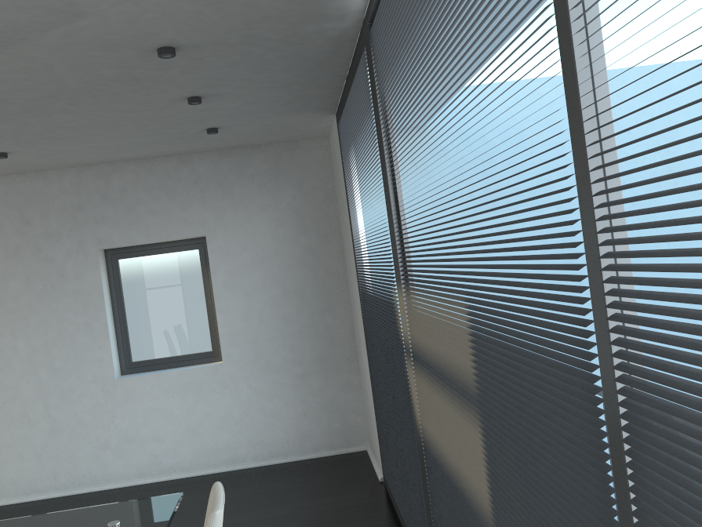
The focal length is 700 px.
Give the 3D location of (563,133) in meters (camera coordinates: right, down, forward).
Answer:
(0.36, -0.22, 1.20)

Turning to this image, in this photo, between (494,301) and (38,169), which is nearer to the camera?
(494,301)

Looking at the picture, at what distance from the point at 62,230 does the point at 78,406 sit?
1.48 meters

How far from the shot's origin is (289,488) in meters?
5.18

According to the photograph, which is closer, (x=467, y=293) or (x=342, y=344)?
(x=467, y=293)

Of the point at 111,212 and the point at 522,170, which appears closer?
the point at 522,170

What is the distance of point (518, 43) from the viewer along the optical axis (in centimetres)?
136

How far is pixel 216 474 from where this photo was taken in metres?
5.81

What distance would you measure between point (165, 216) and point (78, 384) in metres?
1.58

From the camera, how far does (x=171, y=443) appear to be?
584 centimetres

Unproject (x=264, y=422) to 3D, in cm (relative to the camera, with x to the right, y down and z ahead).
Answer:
(-74, 135, 590)

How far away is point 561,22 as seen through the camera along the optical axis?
109 cm

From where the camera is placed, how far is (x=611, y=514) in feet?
3.73

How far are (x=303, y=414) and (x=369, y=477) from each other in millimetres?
949

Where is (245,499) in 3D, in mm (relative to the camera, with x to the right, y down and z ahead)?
(-768, 1726, 5057)

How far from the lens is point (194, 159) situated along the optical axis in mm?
5859

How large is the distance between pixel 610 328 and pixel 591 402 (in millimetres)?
158

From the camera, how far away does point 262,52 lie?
3.38m

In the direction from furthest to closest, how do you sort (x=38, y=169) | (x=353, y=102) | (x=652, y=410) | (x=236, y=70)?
(x=38, y=169) > (x=353, y=102) > (x=236, y=70) > (x=652, y=410)

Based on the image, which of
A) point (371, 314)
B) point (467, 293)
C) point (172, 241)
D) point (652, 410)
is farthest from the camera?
point (172, 241)

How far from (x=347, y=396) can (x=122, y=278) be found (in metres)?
2.20

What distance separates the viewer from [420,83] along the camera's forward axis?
2.27m

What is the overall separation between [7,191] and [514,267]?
17.6ft
